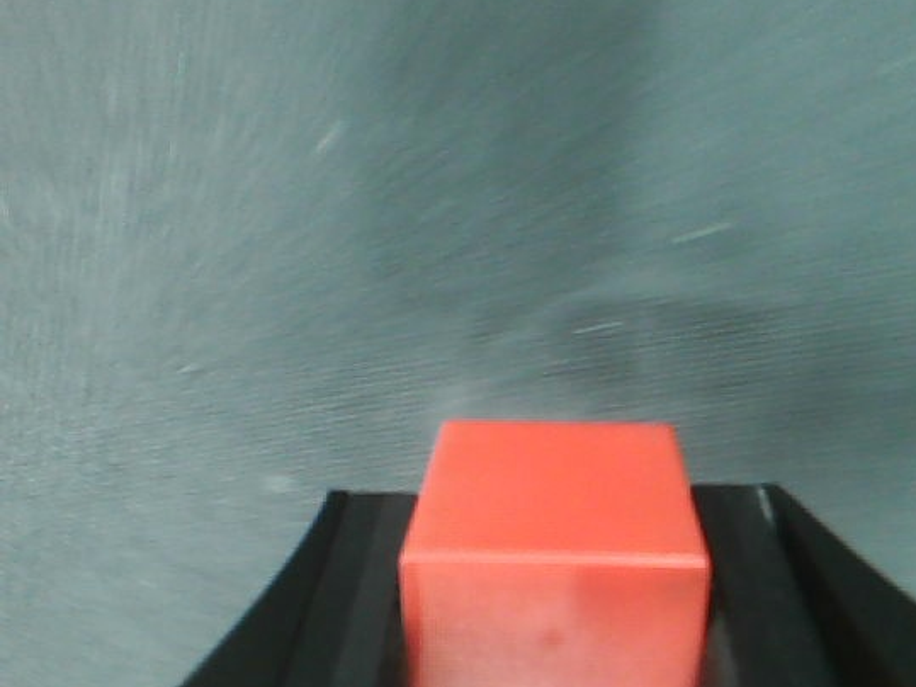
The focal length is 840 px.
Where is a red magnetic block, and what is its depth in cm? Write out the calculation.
Pixel: (556, 565)
Edges: (401, 587), (707, 587)
Apparent size = 707 − 401 = 306 px
True size ≈ 3.3 cm
Depth = focal length × true size ÷ apparent size = 840 × 3.3 ÷ 306 = 9.1 cm
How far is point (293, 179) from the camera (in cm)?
17.3
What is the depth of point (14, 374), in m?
0.181
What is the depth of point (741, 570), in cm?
9.4
